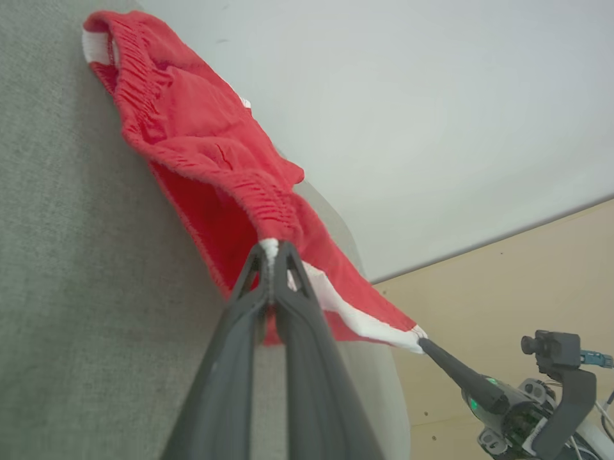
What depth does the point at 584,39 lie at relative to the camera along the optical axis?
26.40 inches

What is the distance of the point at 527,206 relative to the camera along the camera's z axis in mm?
1121

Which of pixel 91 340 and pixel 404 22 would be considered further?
pixel 404 22

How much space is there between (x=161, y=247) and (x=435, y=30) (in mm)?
624

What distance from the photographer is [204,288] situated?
0.645ft

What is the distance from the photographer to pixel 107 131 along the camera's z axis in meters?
0.17

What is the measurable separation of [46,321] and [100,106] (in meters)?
0.13

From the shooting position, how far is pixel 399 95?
2.180ft

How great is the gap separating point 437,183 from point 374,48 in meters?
0.46

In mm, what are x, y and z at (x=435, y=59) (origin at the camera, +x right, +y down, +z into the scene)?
(241, -321, 624)

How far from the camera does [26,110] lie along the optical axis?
129 mm

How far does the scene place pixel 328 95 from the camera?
61.8cm

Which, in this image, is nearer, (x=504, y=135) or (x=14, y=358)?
(x=14, y=358)

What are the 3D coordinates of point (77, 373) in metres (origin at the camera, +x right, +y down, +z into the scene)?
(-0.091, 0.057, 0.109)

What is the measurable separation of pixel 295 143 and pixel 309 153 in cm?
4.6

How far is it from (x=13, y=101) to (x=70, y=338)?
0.11 metres

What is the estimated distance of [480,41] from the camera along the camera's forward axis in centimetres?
61.8

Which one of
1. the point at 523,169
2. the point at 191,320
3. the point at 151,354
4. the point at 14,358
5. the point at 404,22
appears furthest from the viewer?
the point at 523,169

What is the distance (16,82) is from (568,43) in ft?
2.97

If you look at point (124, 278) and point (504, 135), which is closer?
point (124, 278)

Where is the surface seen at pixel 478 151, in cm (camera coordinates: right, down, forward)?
(43.7, -20.3, 86.0)

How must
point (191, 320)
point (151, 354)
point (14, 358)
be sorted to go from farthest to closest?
point (191, 320), point (151, 354), point (14, 358)

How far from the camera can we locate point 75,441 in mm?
101
